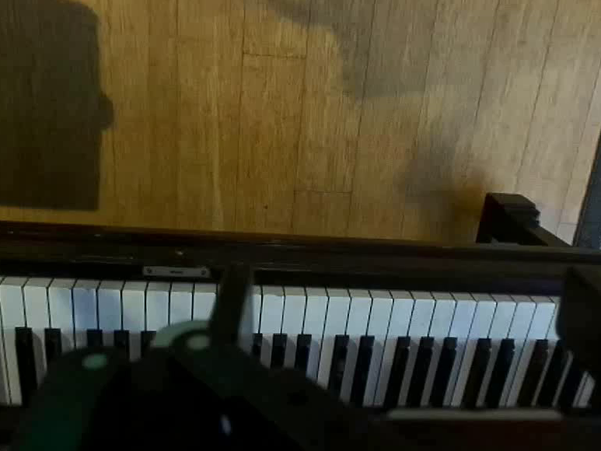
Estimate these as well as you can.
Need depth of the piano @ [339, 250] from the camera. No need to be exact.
Approx. 65 cm
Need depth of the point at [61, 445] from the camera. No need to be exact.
Approx. 9 cm
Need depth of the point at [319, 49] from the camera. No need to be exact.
Approx. 124 cm
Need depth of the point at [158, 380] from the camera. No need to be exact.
Approx. 11 cm
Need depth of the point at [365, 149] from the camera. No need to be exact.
Approx. 134 cm
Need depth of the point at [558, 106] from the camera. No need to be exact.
Approx. 136 cm
